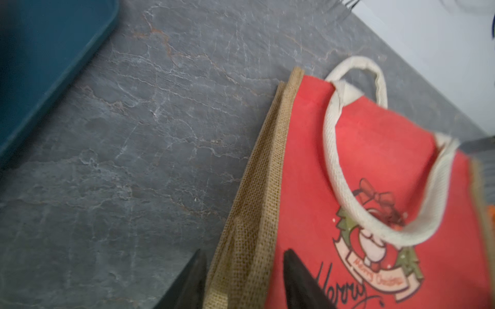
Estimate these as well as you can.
Someone who gets it wrong says the white handle near (420, 230) is on which side of the gripper in the camera view, left or right? left
To move the blue tray near (54, 33) closer to the middle of the picture, which way would it have to go, right or left? right
Of two statements, 'the white handle near (420, 230) is left of the centre' and 'the white handle near (420, 230) is right of the centre', which is false, the first or the second? the first
